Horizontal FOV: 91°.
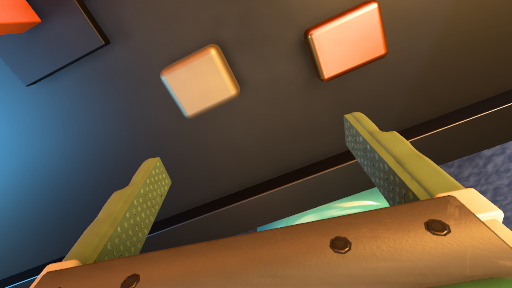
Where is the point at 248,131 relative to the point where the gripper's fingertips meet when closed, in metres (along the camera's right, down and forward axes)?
(-0.008, -0.022, 0.204)

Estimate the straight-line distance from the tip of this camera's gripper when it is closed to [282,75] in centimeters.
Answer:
19.5

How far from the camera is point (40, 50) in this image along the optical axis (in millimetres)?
287

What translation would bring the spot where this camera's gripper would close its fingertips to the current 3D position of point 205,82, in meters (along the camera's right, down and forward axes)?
(-0.056, -0.075, 0.139)

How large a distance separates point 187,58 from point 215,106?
6.2 centimetres

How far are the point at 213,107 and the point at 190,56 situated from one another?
0.063m

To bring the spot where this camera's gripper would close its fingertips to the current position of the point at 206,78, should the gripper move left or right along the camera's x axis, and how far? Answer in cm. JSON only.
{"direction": "left", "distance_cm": 5.4}

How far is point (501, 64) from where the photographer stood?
32.1 centimetres

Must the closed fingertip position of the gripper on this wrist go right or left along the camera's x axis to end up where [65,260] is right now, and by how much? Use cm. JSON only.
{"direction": "left", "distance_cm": 6.7}

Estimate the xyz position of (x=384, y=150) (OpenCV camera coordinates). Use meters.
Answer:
(0.053, 0.003, 0.105)

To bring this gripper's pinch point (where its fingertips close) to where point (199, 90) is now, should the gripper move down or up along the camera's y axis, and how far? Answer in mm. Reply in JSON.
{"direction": "up", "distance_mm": 67}

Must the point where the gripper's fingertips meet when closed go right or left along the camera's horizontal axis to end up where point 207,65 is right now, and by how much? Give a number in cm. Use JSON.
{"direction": "left", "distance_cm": 5.2}

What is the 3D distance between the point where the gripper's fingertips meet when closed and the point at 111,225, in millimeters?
81

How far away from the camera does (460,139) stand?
336 millimetres

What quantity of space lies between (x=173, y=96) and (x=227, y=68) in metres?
0.072

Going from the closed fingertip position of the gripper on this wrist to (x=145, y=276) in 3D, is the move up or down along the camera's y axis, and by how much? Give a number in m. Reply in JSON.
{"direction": "down", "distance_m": 0.028}

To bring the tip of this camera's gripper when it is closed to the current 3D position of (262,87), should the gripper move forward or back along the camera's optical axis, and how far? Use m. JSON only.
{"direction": "forward", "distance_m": 0.175}

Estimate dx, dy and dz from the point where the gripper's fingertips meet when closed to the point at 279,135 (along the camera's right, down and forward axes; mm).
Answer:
(36, -16, 208)

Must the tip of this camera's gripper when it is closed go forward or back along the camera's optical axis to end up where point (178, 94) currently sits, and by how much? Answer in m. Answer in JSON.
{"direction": "forward", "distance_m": 0.145}

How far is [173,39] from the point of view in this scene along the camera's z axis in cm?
29.9
